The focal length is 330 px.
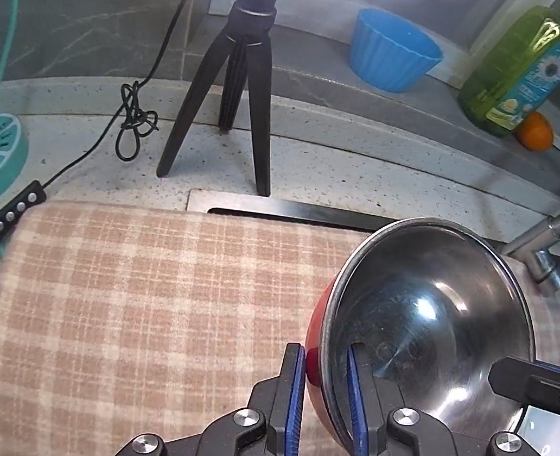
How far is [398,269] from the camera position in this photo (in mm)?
143

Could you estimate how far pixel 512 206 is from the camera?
0.469 metres

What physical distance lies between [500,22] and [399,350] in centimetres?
48.3

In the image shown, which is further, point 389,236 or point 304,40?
point 304,40

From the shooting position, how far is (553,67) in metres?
0.273

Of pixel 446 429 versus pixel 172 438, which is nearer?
pixel 446 429

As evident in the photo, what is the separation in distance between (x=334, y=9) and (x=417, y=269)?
37.6cm

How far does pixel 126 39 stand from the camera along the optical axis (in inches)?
11.05

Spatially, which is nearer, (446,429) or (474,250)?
(446,429)

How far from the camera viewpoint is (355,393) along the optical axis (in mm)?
86

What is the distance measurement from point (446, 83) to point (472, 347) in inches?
17.28

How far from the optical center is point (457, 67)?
41.2 centimetres

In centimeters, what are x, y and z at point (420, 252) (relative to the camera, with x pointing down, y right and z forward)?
(1.0, 6.3, 14.0)

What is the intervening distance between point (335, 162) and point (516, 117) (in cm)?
26.7

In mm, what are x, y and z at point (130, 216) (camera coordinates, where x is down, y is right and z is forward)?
(-12, -124, 258)

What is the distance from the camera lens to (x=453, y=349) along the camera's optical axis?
0.142m

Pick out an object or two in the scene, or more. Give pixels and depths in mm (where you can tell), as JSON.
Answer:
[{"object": "checked cloth", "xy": [142, 318], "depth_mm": 216}, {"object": "orange", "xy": [536, 131], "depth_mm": 389}, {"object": "tripod", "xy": [240, 84]}, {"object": "green soap bottle", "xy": [522, 63], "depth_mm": 292}, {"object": "blue cup", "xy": [392, 50], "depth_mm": 300}]

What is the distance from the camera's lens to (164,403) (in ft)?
0.619
